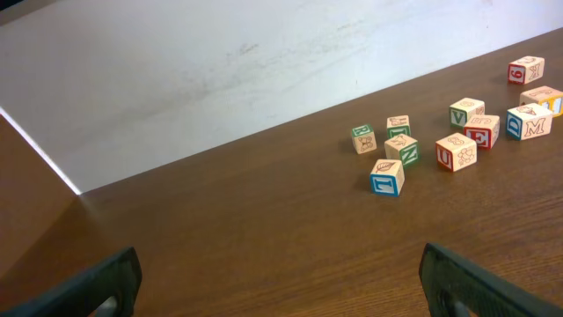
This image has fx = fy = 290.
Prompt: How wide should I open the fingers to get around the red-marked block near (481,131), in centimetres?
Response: 4.1

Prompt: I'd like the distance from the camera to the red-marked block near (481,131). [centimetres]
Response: 34.2

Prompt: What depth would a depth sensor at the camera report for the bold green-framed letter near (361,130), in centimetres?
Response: 42.7

